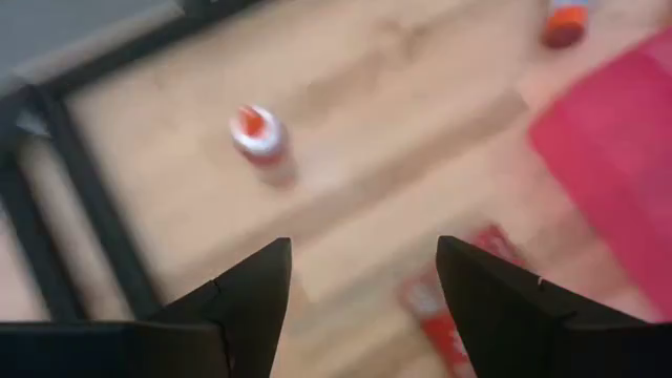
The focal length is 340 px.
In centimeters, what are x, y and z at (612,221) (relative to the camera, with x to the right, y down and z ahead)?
(25.0, 2.6, 30.6)

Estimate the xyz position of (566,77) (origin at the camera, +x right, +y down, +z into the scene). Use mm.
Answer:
(227, -114, 334)

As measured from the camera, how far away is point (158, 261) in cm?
28.8

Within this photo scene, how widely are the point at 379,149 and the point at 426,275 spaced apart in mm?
118

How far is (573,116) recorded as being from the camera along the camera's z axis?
1.062ft

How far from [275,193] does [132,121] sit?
149mm

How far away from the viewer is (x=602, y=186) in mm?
312

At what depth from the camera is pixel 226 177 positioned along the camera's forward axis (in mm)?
303

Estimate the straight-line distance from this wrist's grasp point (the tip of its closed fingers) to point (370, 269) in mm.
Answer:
190

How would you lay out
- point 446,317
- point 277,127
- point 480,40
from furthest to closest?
1. point 480,40
2. point 446,317
3. point 277,127

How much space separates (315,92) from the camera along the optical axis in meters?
0.322

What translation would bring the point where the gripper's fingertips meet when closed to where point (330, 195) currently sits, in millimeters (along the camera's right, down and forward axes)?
(-17, -16, 194)

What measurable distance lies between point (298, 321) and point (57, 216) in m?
0.226

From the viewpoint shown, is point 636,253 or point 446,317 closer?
point 446,317

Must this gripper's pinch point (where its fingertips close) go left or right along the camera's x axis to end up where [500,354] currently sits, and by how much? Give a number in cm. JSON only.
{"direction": "right", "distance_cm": 2.5}

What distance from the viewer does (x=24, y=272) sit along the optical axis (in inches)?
10.62

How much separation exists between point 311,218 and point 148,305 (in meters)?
0.147

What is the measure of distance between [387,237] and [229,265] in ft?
0.454

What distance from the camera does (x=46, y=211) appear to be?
290 millimetres

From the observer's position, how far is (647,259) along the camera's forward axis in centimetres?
30.0

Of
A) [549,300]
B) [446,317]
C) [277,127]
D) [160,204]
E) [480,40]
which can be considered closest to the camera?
[549,300]

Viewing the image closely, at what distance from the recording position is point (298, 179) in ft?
1.002

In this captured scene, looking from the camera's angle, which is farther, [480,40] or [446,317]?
[480,40]

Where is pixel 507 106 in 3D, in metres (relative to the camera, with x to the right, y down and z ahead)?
(0.163, -0.083, 0.326)

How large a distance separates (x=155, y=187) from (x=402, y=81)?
9.74 inches

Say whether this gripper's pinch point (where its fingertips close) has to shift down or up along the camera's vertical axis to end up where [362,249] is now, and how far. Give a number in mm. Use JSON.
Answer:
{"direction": "down", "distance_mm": 30}

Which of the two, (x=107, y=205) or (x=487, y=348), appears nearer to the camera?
(x=487, y=348)
